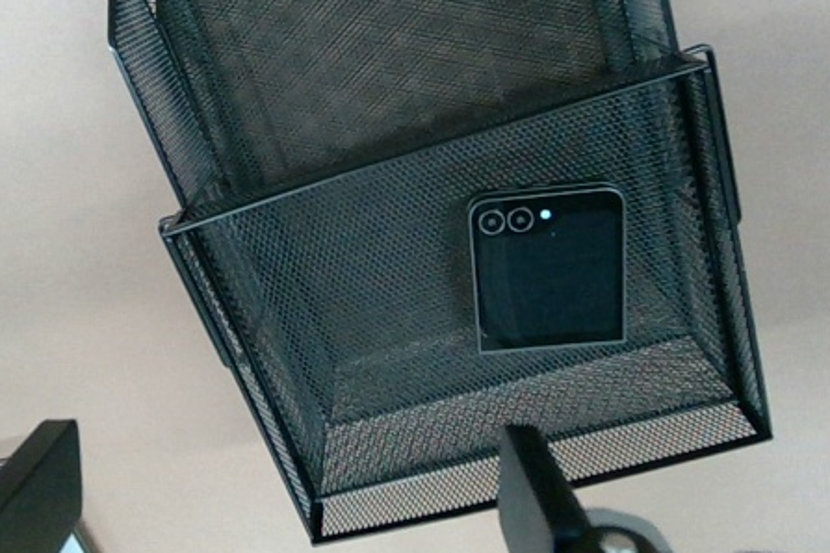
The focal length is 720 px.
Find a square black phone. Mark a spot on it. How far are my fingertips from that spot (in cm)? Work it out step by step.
Where the fingertips would meet: at (296, 442), depth ≈ 16.4 cm
Square black phone: at (548, 247), depth ≈ 33.5 cm
Ahead = object depth - fingertip depth = 33.5 - 16.4 = 17.1 cm
Right of the fingertips ≈ 10.6 cm
Down from the fingertips ≈ -2.9 cm
Total distance = sqrt(ahead^2 + right^2 + down^2) = sqrt(17.1^2 + 10.6^2 + (-2.9)^2) = 20.3 cm
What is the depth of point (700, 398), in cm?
38.7
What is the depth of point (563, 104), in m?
0.302
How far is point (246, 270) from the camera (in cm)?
40.0
